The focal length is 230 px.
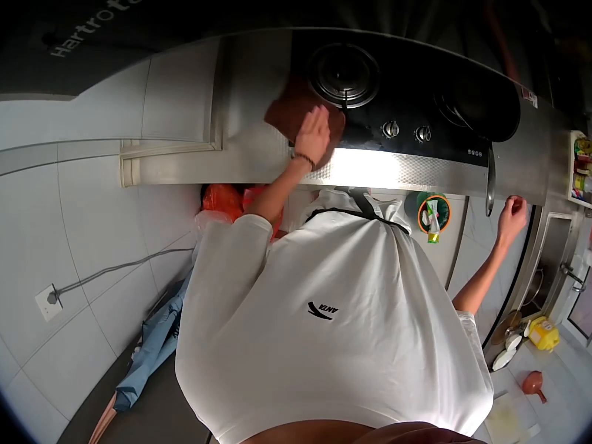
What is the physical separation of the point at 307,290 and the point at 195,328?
148 mm

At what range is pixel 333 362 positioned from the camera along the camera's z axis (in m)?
0.19

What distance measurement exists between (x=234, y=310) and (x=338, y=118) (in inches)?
21.91

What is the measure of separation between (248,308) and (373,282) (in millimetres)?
177

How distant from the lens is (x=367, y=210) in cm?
58.4

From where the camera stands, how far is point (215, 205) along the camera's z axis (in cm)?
119.3

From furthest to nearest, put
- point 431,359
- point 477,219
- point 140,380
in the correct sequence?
point 477,219, point 140,380, point 431,359

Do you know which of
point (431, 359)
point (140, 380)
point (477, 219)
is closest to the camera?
point (431, 359)

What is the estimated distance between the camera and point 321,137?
1.930ft

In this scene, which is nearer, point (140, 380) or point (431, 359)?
point (431, 359)

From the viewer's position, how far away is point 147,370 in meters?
0.49

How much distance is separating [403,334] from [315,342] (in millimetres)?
110

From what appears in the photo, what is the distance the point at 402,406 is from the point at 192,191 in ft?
4.50

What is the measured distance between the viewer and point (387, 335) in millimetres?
223

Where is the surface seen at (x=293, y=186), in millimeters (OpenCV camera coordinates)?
(-7, -87, 553)

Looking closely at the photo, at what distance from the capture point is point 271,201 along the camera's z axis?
0.50 m

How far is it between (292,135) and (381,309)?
0.51 meters

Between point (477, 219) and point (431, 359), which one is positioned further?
point (477, 219)

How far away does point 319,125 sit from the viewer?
58.6 cm

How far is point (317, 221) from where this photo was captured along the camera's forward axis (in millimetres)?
446

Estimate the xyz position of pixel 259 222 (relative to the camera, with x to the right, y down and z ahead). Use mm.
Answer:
(-70, 1, 433)

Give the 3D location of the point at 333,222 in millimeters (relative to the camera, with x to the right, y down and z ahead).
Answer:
(75, 2, 459)
